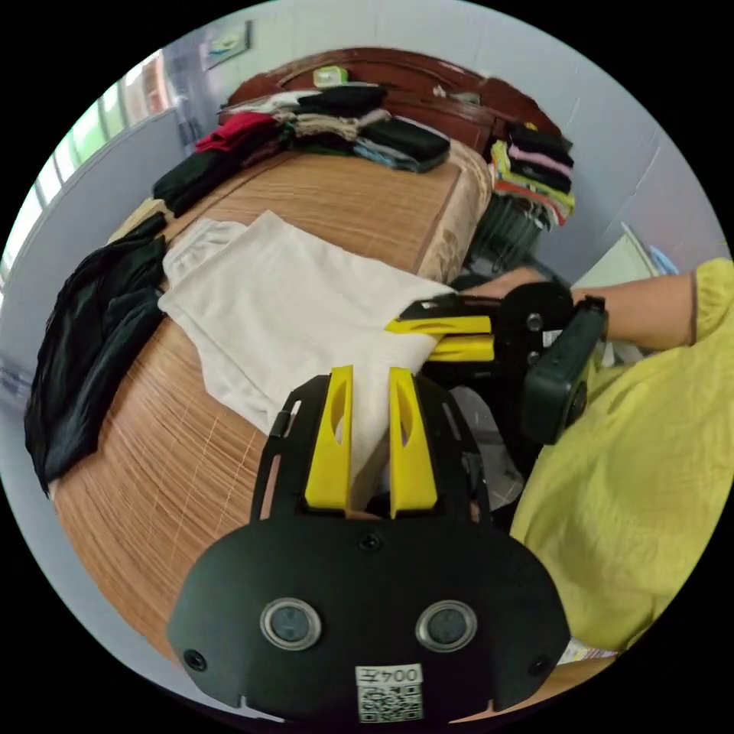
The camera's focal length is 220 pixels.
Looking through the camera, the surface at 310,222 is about 45.6 centimetres away.
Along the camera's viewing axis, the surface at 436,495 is 6.3 centimetres out.
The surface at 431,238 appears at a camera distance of 45.2 centimetres.
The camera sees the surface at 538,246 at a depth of 113.1 centimetres.
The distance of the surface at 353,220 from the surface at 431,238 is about 20.0 centimetres.
